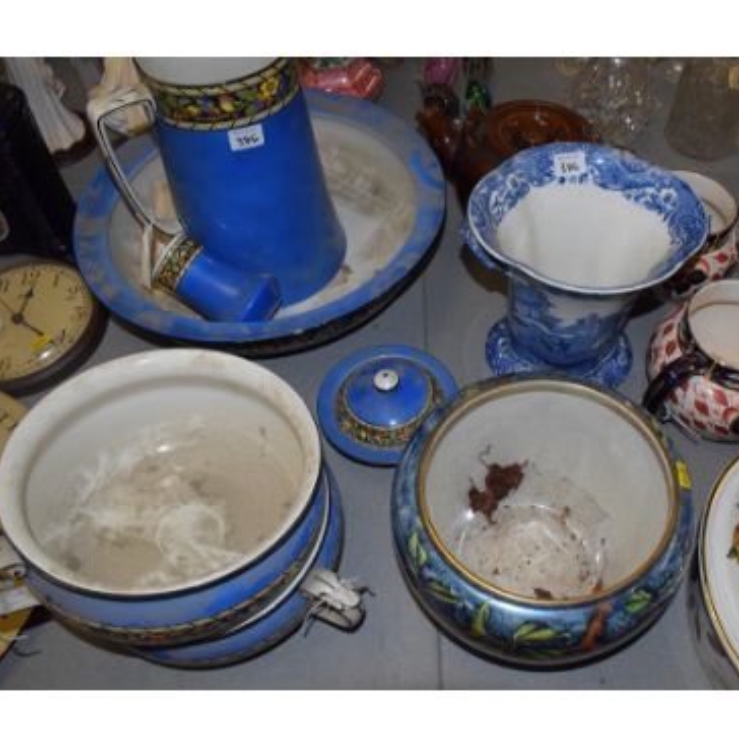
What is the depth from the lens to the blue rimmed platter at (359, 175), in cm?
80.6
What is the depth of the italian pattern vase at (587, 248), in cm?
69.5
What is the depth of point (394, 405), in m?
0.71
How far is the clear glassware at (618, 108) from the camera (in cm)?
107.5
